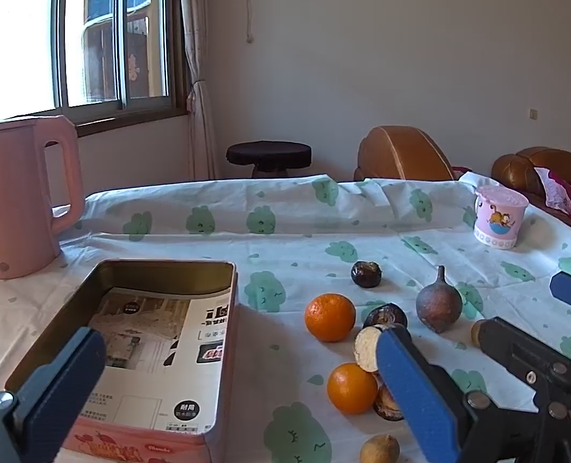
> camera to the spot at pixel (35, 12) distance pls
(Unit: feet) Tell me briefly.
Maybe 2.9ft.
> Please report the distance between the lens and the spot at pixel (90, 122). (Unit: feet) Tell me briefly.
Close to 4.3ft.
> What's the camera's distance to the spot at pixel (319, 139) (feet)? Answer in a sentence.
Its depth is about 8.4ft.
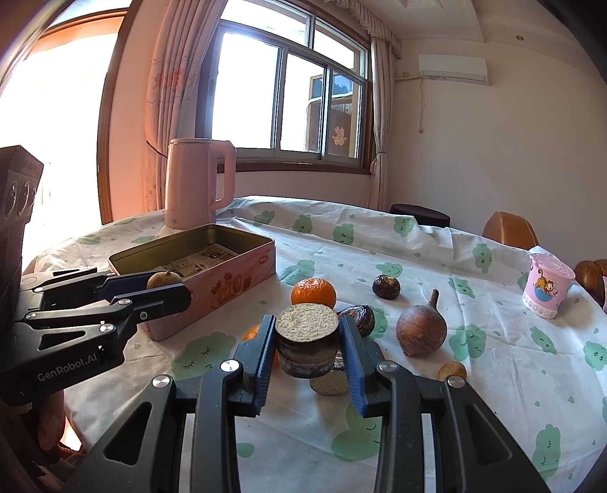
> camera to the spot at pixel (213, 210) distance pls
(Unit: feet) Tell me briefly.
Maybe 1.7ft.
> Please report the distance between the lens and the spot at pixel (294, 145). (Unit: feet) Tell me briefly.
Close to 5.5ft.
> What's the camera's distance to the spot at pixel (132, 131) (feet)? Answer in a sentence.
Its depth is about 2.5ft.
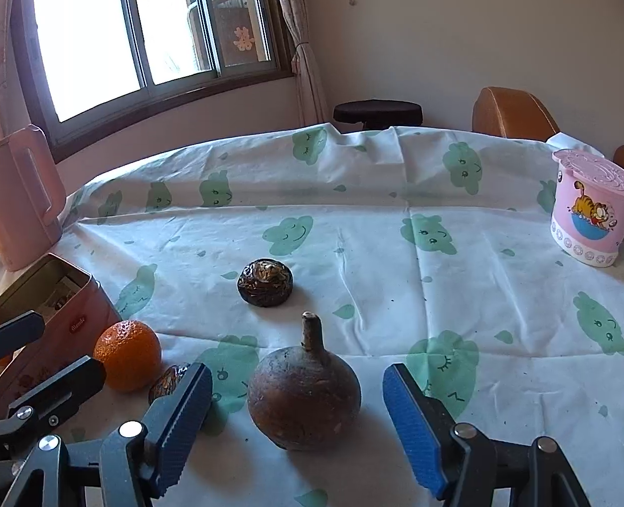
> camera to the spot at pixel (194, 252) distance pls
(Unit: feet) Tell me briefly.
Maybe 0.9ft.
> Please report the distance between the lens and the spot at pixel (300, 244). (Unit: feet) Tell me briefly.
Close to 0.9ft.
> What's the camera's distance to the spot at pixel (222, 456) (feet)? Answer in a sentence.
Its depth is about 0.4ft.
